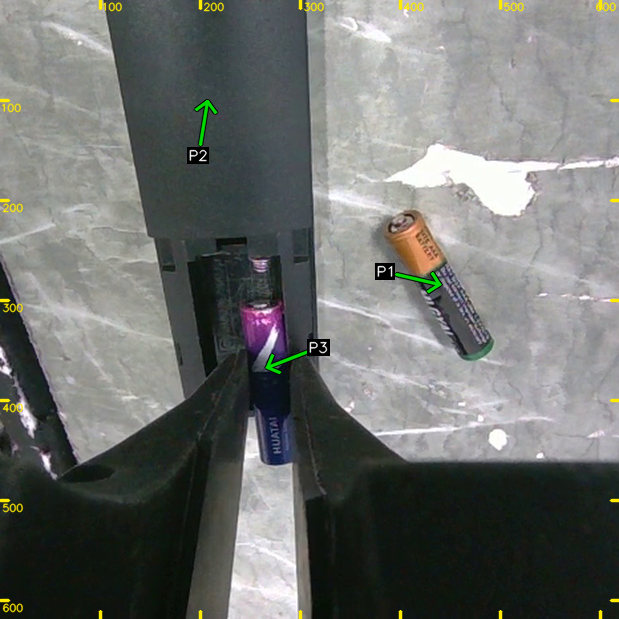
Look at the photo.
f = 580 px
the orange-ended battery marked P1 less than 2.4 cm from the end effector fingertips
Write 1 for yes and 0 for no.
0
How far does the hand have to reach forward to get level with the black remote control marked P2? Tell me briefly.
2.2 cm forward.
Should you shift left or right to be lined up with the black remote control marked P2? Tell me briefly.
From what I can see, left.
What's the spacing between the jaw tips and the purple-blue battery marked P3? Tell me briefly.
That's about 0.4 cm.
